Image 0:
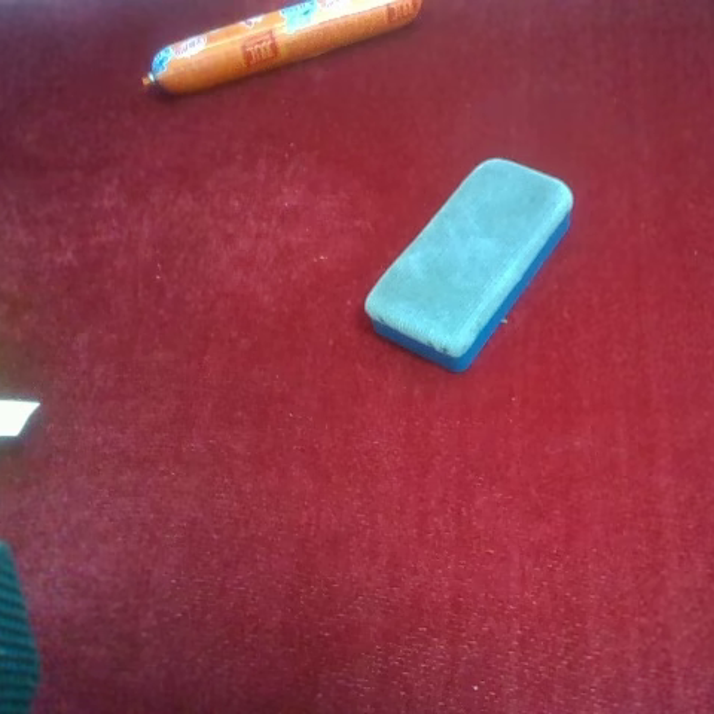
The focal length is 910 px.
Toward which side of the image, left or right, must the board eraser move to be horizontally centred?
Left
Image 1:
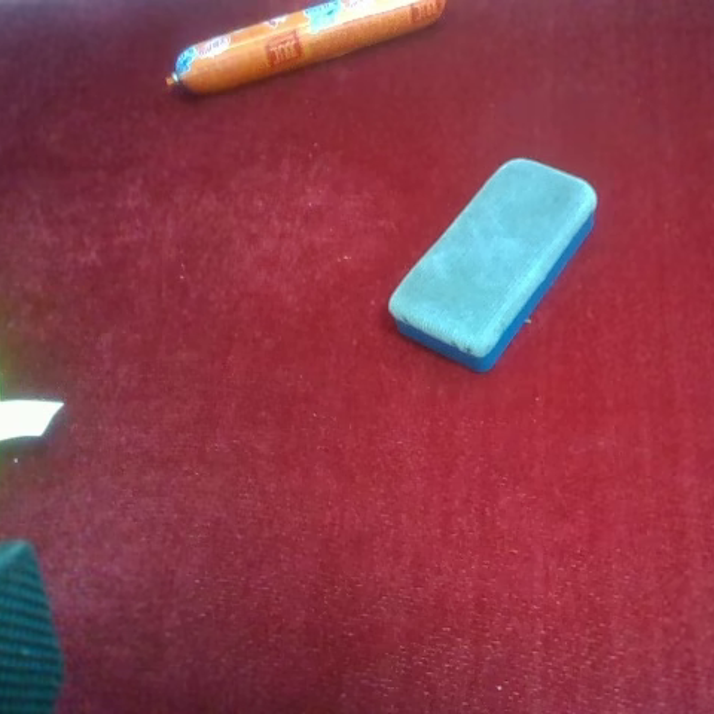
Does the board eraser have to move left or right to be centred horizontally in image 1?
Left
